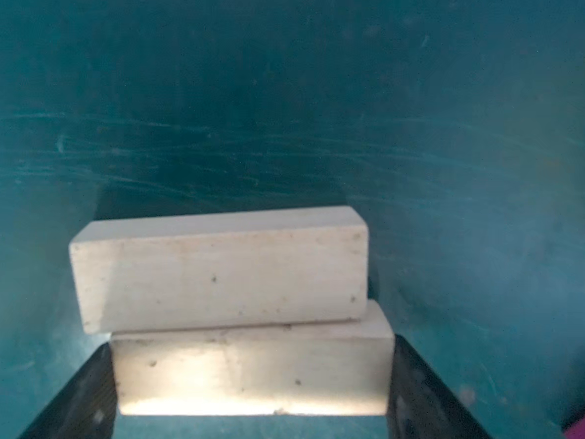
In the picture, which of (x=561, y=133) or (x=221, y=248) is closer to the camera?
(x=221, y=248)

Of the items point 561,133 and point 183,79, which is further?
point 561,133

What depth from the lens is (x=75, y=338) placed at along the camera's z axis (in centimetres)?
10.1

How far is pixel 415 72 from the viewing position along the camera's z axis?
0.090 m

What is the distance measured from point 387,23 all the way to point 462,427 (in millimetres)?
84

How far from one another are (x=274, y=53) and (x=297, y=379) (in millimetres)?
80

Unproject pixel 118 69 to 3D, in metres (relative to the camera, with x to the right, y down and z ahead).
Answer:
(-0.045, -0.036, 0.077)

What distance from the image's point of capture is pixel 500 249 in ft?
0.365

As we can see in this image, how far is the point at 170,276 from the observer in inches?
3.23

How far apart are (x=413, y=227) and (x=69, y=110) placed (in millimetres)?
101

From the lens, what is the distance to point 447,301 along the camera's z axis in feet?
0.378

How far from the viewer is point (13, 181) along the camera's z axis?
82 mm

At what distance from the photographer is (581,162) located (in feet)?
0.346

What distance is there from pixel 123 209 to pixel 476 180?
100 mm

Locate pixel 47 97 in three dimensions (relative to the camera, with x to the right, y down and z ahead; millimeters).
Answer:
(-65, -30, 76)

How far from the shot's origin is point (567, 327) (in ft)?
0.408

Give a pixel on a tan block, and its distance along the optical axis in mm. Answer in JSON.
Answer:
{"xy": [251, 376], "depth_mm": 93}
